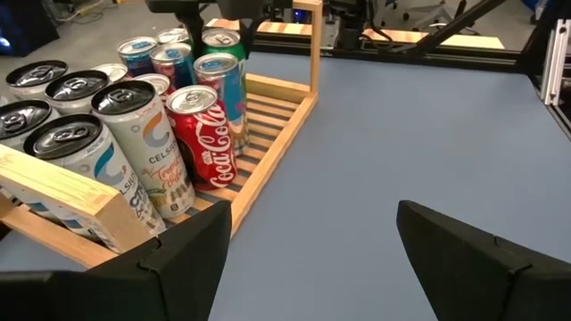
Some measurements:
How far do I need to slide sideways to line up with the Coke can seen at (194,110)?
Left by 10.8 cm
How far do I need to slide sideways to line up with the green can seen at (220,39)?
Left by 10.1 cm
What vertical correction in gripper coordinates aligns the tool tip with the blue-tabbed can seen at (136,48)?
Up by 6.9 cm
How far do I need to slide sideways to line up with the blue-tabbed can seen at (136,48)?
Left by 21.2 cm
